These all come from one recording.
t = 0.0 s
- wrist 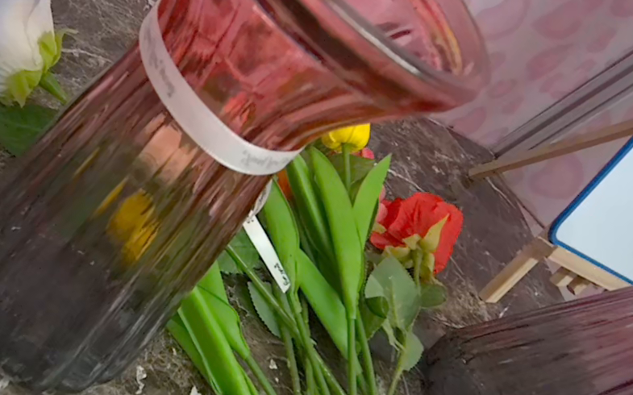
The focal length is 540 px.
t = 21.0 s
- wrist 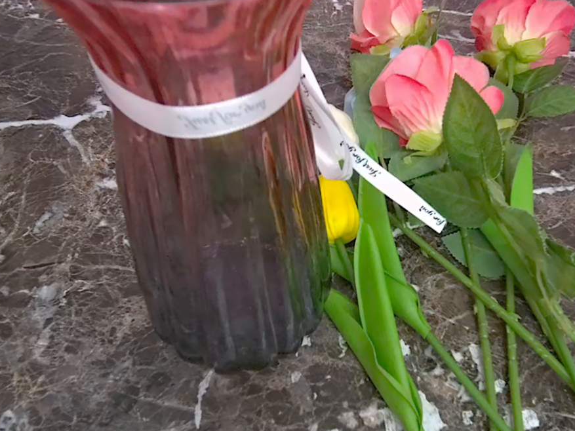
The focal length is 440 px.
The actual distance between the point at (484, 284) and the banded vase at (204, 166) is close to 22.1 centimetres.
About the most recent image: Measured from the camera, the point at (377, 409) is 23.8 centimetres away.
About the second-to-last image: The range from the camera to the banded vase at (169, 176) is 16.0 centimetres.
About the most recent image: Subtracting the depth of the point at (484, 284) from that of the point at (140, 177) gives -12.9 centimetres.
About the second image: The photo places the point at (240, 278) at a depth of 17.8 centimetres.
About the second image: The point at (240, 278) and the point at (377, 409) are 12.1 centimetres apart.
